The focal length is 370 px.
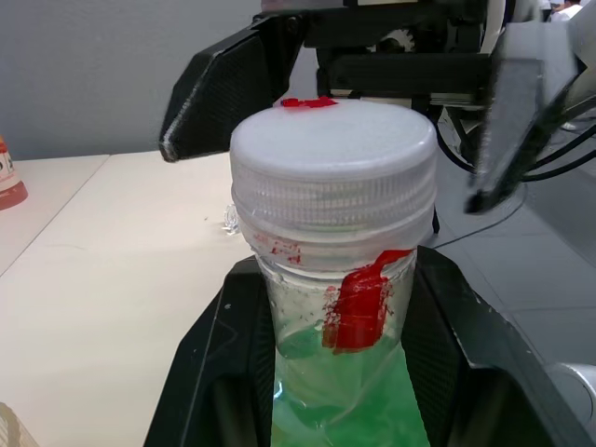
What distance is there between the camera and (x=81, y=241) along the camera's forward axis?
15.56 inches

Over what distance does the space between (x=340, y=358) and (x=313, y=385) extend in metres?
0.013

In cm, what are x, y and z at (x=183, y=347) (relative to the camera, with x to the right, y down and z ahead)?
(-1.9, 2.1, 6.1)

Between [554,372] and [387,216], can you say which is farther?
[554,372]

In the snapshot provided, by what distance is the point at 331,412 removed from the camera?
0.278 feet

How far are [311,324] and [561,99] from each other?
6.5 cm

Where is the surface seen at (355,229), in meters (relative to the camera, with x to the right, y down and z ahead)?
(0.009, 0.001, 0.056)

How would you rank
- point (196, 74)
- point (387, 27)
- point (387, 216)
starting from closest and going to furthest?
point (387, 216), point (196, 74), point (387, 27)

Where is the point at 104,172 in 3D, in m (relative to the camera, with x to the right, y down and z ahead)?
(-0.294, -0.076, 0.554)

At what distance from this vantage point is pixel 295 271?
0.062 m

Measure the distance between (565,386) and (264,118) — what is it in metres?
0.361

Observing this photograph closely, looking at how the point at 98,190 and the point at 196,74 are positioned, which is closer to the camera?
the point at 196,74

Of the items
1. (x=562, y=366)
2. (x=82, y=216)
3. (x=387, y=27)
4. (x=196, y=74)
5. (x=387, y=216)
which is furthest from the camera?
(x=82, y=216)

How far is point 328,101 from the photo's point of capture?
3.12 inches

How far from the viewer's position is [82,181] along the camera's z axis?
1.744 ft

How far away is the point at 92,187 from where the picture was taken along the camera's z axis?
20.12 inches

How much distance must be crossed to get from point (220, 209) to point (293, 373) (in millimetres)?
377

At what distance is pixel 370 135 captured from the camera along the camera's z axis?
6.2 centimetres

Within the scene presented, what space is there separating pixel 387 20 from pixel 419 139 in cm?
6.7

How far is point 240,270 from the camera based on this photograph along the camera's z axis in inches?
2.97

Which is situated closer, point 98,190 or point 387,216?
point 387,216

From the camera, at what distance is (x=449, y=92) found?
0.350 ft

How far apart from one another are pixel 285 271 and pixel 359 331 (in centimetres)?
1.8
